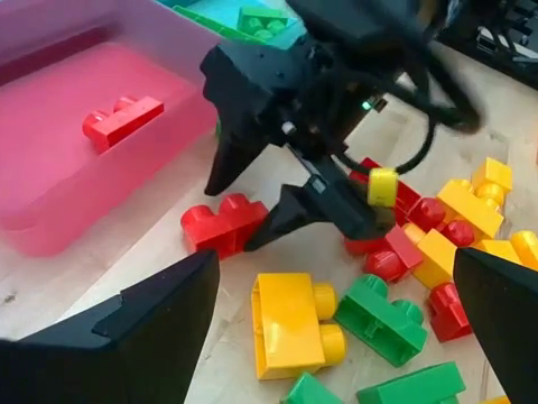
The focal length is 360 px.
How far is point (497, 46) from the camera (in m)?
0.660
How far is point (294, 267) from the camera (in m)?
0.302
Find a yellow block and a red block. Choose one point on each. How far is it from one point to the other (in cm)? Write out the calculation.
Yellow block: pixel (300, 346), depth ≈ 23.4 cm
Red block: pixel (450, 324), depth ≈ 28.4 cm
Offset in the image plane ≈ 11.7 cm
Depth offset = 28.4 − 23.4 = 5.0 cm
Straight-line distance = √(offset in the image plane² + depth offset²) = √(11.7² + 5.0²) = 12.7 cm
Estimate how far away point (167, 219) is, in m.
0.299
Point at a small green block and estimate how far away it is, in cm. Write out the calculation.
Pixel: (385, 324)
Edge pixels: (348, 291), (422, 349)
Span in the image = √((422 − 348)² + (349 − 291)²) = 94 px
Physical span ≈ 6.4 cm
Depth = focal length × physical span / span in the image = 360 × 6.4 / 94 = 24.5 cm
